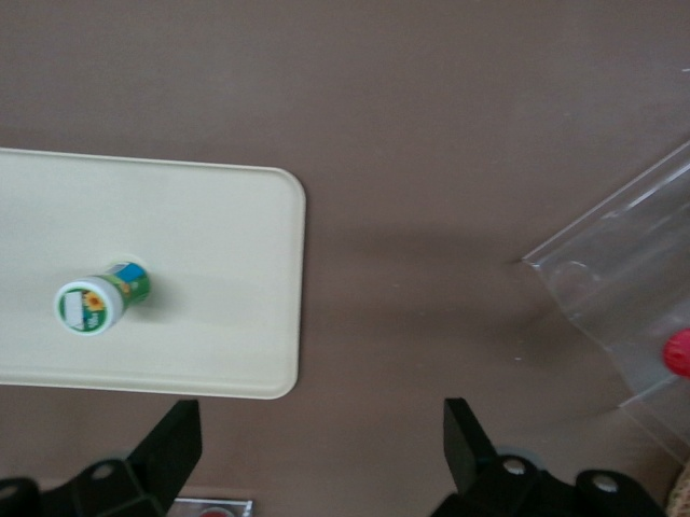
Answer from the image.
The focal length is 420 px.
Q: Estimate the distance from the camera to the green gum at (96,301). Answer in inches. Reply in plain English.
A: Roughly 14.9 inches.
Q: Work out how far the tray at (216,334) is from the camera's viewpoint. Answer in inches. Reply in plain English.
A: Roughly 18.8 inches from the viewpoint.
Q: How far from the camera would you say the surface at (334,431) is? Answer in inches. Reply in plain English.
A: Roughly 20.3 inches from the viewpoint.
